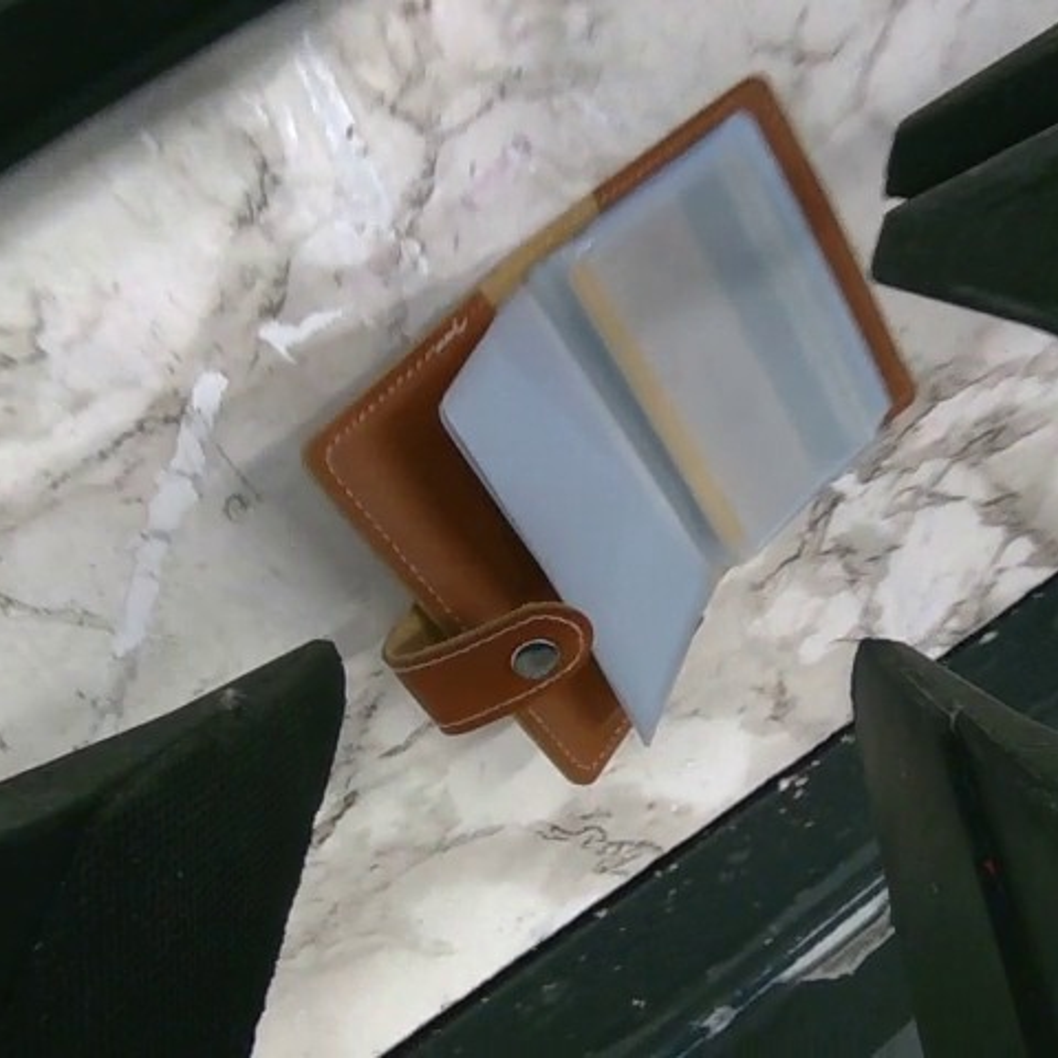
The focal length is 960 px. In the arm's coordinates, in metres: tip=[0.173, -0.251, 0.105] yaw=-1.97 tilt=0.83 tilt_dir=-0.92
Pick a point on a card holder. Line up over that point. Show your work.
Card holder: at (488, 660)
Where the gripper would land: (511, 608)
Offset right in the image ≈ -0.003 m
Offset up in the image ≈ -0.011 m
Image right, in the arm's axes = (cos(yaw), sin(yaw)) = (cos(-1.97), sin(-1.97)) = (-0.389, -0.921)
Image up, in the arm's axes = (-sin(yaw), cos(yaw)) = (0.921, -0.389)
Move = offset right × image right + offset up × image up = -0.003 × (-0.389, -0.921) + (-0.011) × (0.921, -0.389) = (-0.009, 0.007) m
New position = tip + move = (0.173, -0.251) + (-0.009, 0.007) = (0.164, -0.244) m
Distance to move = √((-0.009)² + 0.007²) = 0.011 m
Lined up to begin with (within 0.02 m)? 0.011 < 0.02, so yes
